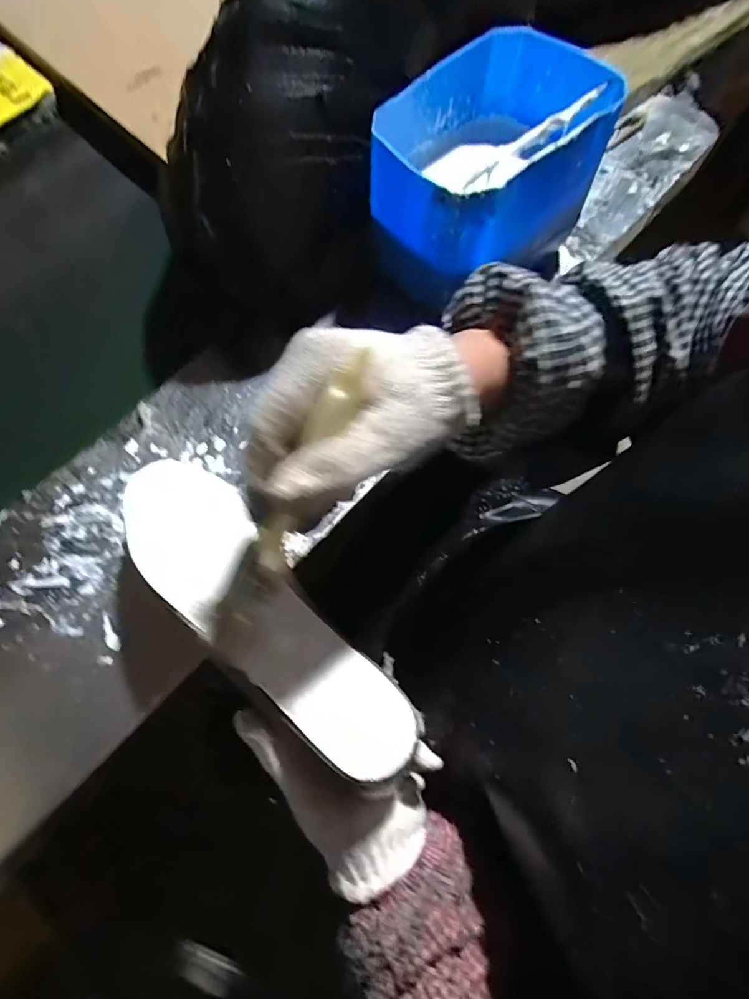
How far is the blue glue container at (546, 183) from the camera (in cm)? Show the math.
Edge pixels: (504, 26), (504, 261)
Physical span ≈ 20.4 cm
Span in the image = 261 − 26 = 235 px
Focal length ≈ 470 px
Distance = focal length × physical span ÷ span in the image = 470 × 20.4 ÷ 235 = 40.8 cm
